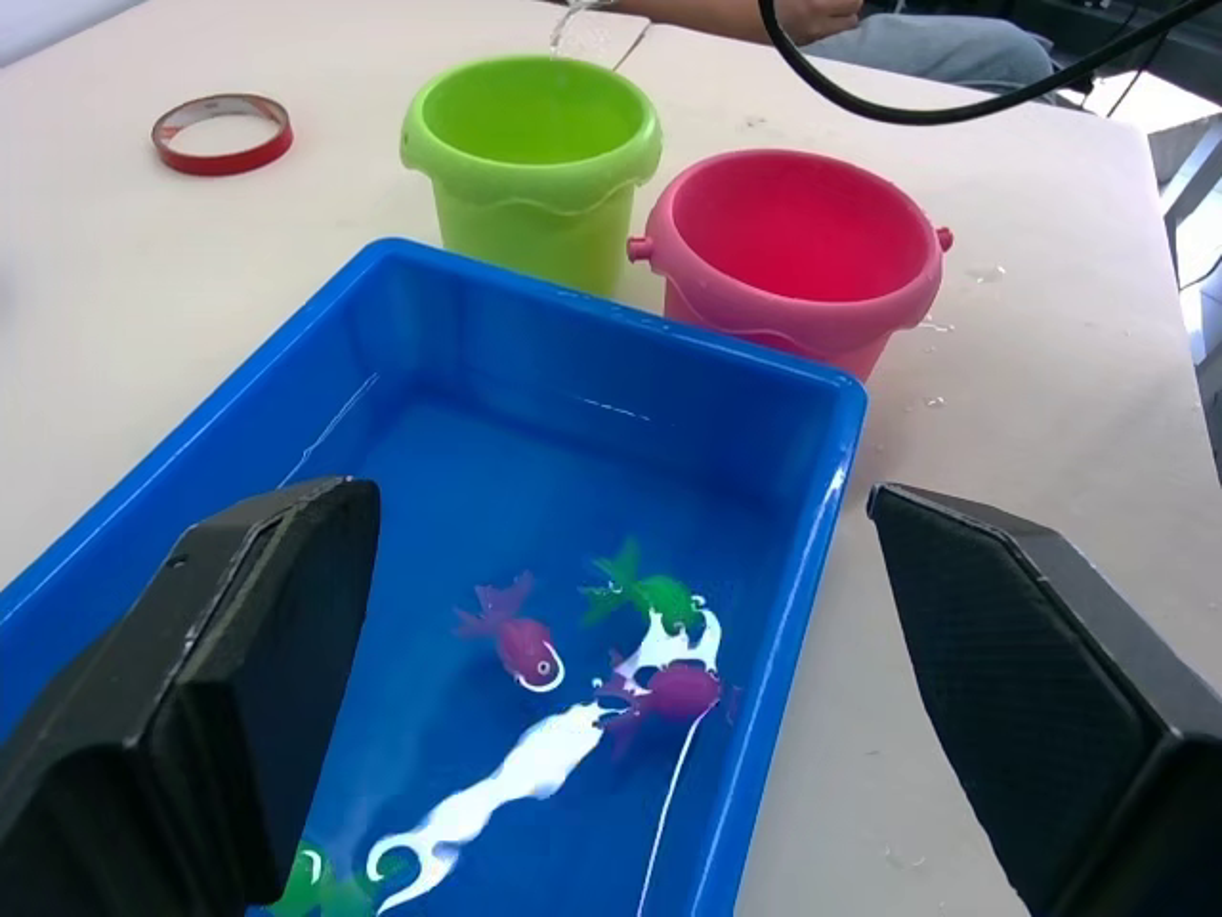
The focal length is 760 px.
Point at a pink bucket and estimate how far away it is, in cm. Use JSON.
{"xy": [795, 253], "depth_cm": 33.4}
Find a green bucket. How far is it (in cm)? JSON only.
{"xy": [537, 148], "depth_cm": 36.8}
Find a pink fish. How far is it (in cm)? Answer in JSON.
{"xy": [527, 654], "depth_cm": 24.4}
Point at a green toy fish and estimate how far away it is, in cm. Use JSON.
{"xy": [659, 593], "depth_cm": 26.1}
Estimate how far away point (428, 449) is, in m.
0.300
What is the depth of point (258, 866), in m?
0.065
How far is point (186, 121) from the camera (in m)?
0.490
